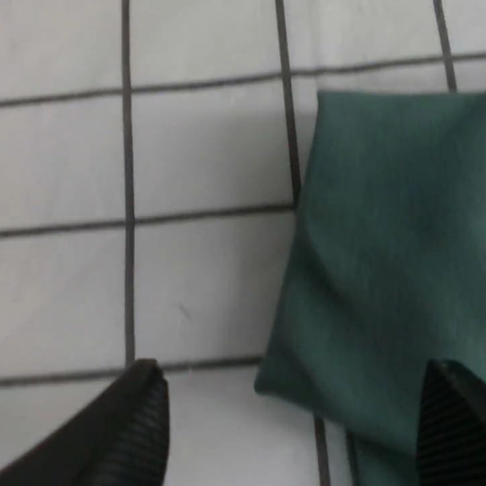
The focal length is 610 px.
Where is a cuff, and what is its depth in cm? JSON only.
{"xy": [401, 237], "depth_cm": 16.8}
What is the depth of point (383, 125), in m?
0.181
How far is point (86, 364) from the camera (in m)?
0.164
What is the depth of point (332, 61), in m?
0.189
